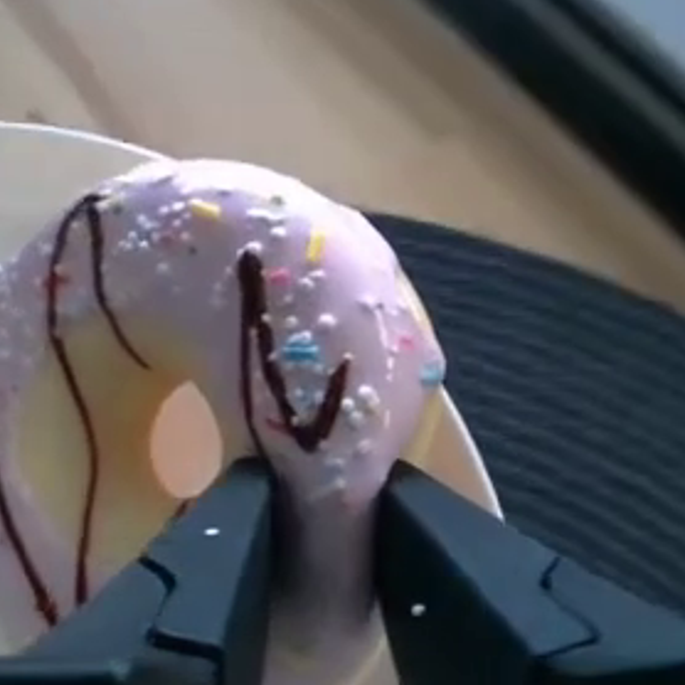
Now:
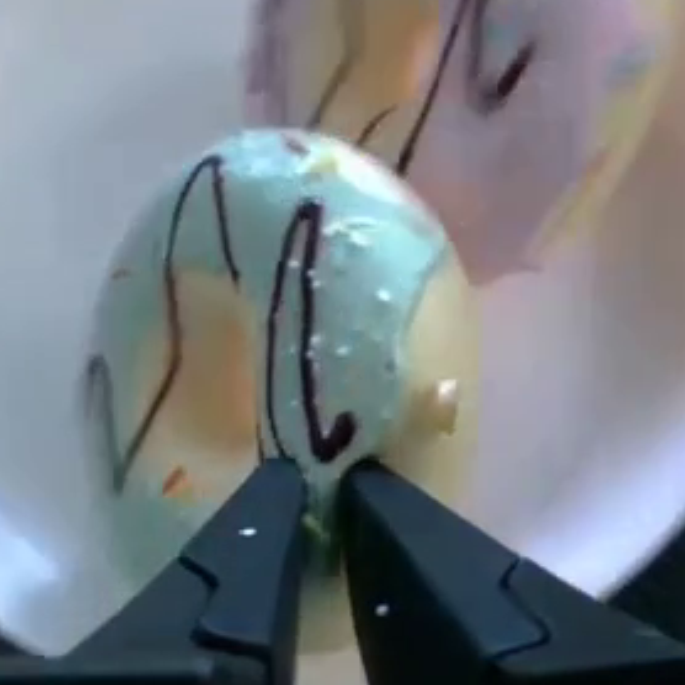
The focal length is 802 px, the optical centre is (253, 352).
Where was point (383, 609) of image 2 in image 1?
on the gripper
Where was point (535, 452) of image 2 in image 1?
out of view
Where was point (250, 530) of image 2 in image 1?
on the gripper
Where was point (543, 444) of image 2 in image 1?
out of view
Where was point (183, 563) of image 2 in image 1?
on the gripper
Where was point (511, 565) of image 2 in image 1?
on the gripper
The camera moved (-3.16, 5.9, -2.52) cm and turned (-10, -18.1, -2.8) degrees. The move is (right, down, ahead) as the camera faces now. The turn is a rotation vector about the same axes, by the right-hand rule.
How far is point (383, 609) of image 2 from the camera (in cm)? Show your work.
Match in image 1: it moves with the camera, so can't triangulate
Estimated depth ~ 8.4 cm
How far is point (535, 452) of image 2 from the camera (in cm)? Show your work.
Match in image 1: out of view, so can't triangulate
Estimated depth ~ 15.5 cm
